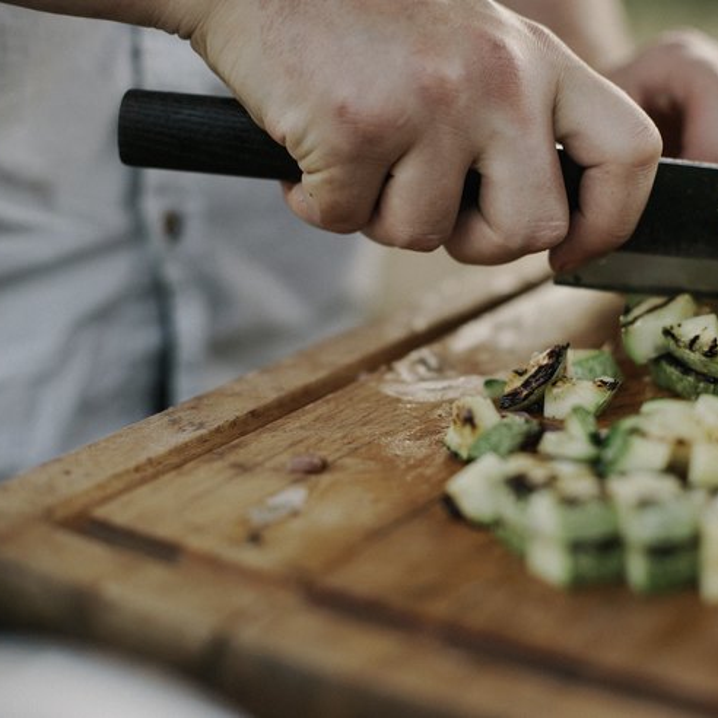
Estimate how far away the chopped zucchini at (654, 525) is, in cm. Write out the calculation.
Endpoints: (650, 471), (650, 593)
True size ≈ 2.7 cm
Size in the image = 593 - 471 = 122 px
Focal length ≈ 1880 px
Depth = focal length · true size / size in the image = 1880 · 2.7 / 122 = 41.6 cm
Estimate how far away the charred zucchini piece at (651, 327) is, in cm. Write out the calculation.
Endpoints: (624, 351), (693, 298)
True size ≈ 2.5 cm
Size in the image = √((693 - 624)² + (351 - 298)²) = 87 px
Depth = focal length · true size / size in the image = 1880 · 2.5 / 87 = 54.0 cm
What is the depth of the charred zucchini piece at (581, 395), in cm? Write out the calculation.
Endpoints: (543, 397), (615, 393)
True size ≈ 1.9 cm
Size in the image = √((615 - 543)² + (397 - 393)²) = 72 px
Depth = focal length · true size / size in the image = 1880 · 1.9 / 72 = 49.6 cm
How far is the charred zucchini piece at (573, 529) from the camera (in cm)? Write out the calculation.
Endpoints: (570, 474), (570, 587)
True size ≈ 2.5 cm
Size in the image = 587 - 474 = 113 px
Depth = focal length · true size / size in the image = 1880 · 2.5 / 113 = 41.6 cm
